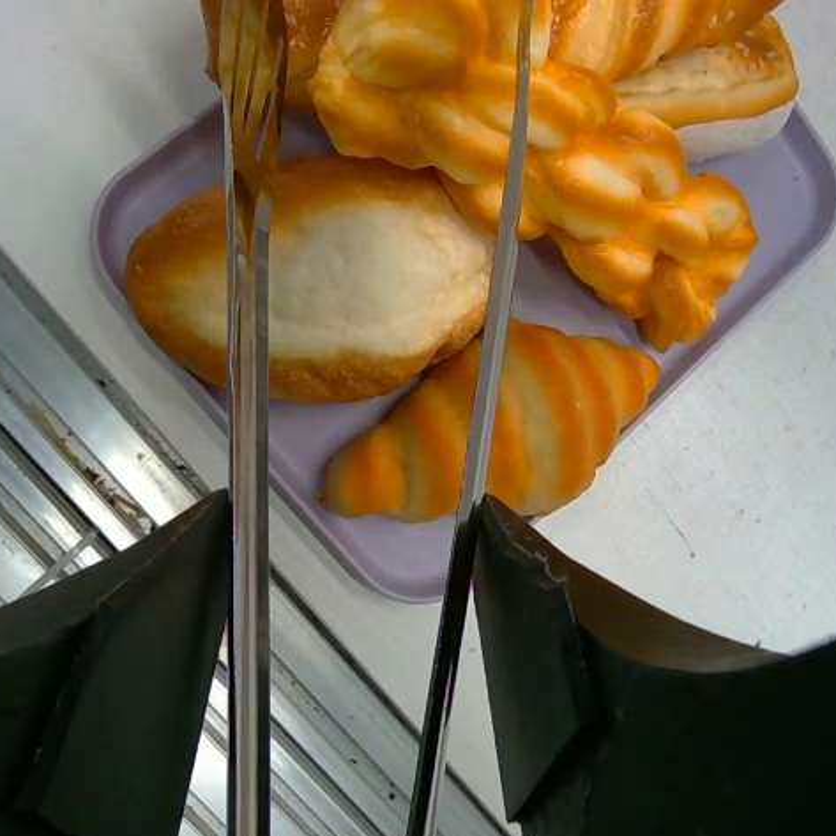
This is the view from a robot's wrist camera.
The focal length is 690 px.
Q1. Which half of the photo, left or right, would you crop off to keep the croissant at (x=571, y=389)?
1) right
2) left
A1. 2

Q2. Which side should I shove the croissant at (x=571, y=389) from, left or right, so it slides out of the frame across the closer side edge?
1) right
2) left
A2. 2

